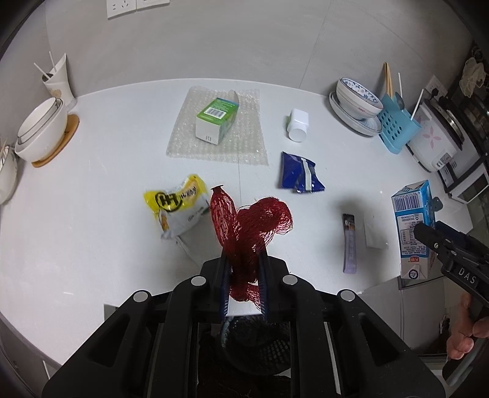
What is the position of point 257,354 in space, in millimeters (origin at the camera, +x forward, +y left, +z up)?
(524, -52, -569)

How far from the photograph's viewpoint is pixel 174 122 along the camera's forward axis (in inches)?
13.48

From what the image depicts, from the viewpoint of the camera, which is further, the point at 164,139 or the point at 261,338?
the point at 261,338

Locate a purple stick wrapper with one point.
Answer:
(350, 245)

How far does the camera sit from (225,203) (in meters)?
0.12

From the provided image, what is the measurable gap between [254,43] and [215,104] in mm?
245

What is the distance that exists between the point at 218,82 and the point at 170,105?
6.23 inches

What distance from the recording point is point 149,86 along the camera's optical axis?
40.4 cm

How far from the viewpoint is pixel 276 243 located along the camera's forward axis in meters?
0.26

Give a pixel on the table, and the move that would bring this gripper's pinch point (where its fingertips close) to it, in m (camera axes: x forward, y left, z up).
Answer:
[91, 245], offset (0.080, 0.226, -0.032)

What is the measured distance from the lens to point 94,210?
9.24 inches

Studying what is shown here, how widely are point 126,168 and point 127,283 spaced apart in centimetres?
18.8

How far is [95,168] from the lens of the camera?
269 millimetres

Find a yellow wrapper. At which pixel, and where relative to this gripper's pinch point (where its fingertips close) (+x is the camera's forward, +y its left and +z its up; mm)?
(177, 202), offset (125, 92, 33)

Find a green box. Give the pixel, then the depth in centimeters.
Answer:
(217, 120), 28.3 centimeters

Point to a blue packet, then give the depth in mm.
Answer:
(298,173), 285 mm

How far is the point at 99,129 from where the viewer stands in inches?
12.31

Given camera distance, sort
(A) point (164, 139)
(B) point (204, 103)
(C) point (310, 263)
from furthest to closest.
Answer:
(B) point (204, 103) → (A) point (164, 139) → (C) point (310, 263)

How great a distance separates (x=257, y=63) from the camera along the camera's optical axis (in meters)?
0.41

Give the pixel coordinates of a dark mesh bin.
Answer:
[257, 346]

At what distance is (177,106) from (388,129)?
600mm

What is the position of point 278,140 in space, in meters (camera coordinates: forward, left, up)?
(0.356, -0.071, 0.119)
